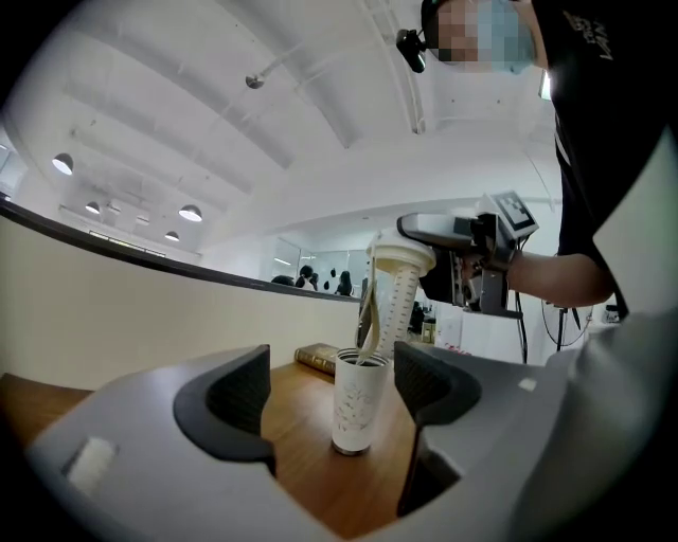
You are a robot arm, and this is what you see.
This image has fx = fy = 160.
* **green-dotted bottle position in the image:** Not visible.
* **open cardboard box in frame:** No.
